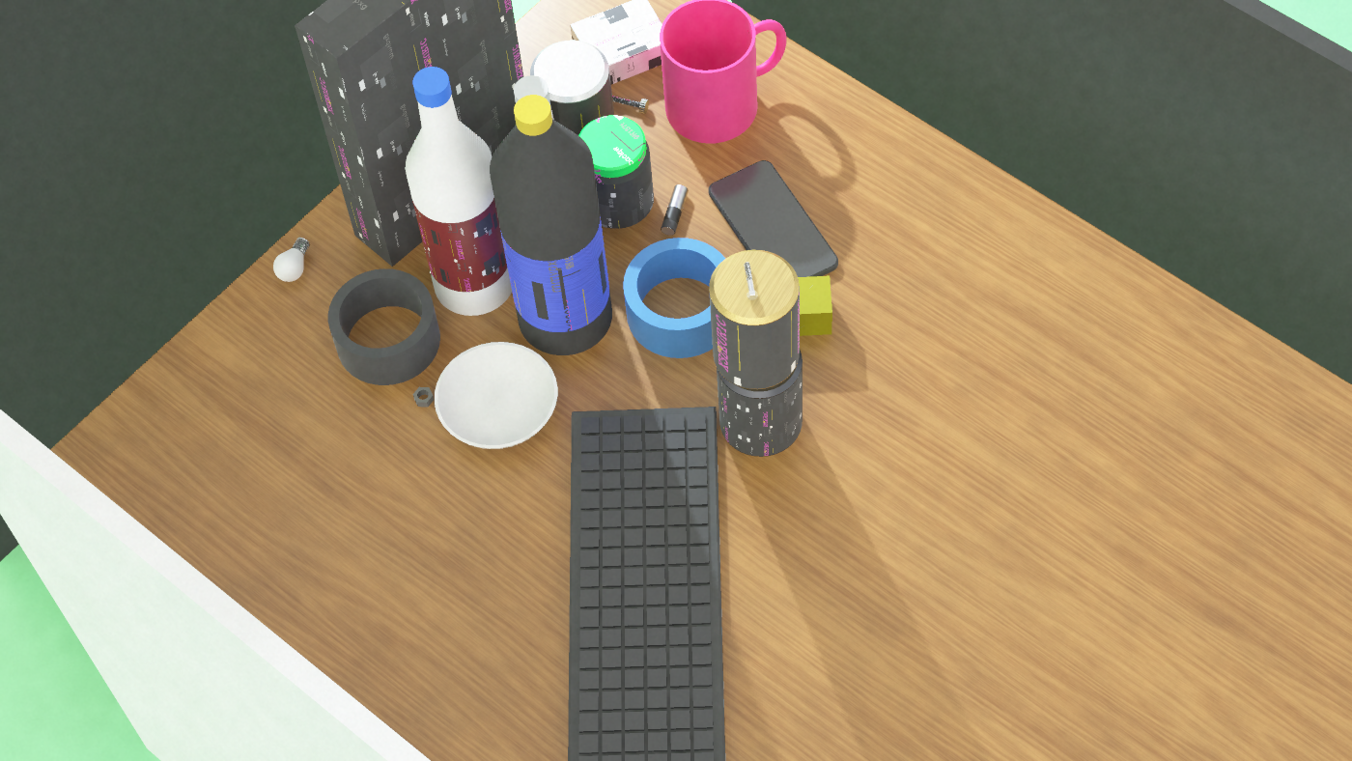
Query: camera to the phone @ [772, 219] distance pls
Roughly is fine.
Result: Approx. 2.2 metres
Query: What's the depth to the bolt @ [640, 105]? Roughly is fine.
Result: Approx. 2.3 metres
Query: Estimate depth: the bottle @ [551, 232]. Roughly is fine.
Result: Approx. 2.0 metres
